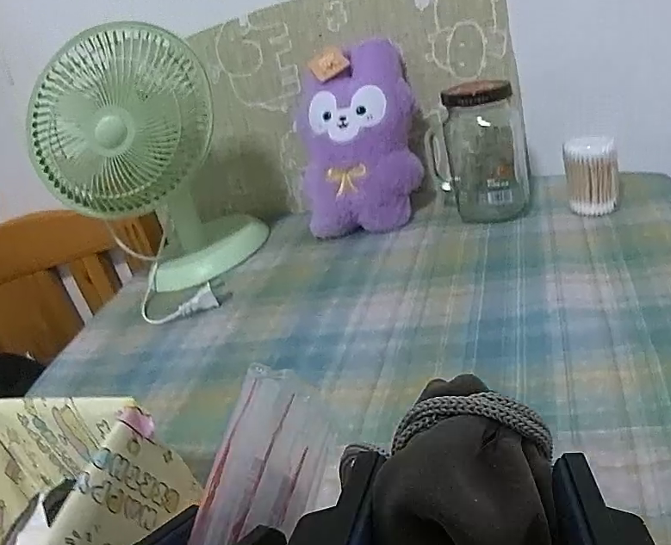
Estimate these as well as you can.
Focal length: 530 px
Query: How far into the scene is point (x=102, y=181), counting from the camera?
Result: 52.8cm
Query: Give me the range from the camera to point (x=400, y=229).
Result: 57.9cm
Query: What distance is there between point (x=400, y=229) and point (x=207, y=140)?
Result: 23.4cm
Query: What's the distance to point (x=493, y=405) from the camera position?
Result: 11.0cm
